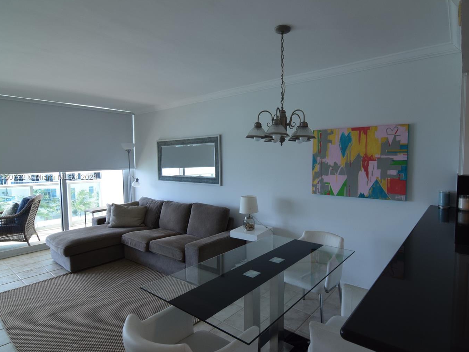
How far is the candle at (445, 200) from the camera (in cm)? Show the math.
Opposite edges: (444, 191), (443, 208)
Real span ≈ 15.7 cm
Span in the image = √((444 - 443)² + (208 - 191)²) = 17 px
Focal length ≈ 250 px
Distance = focal length · real span / span in the image = 250 · 15.7 / 17 = 230.9 cm
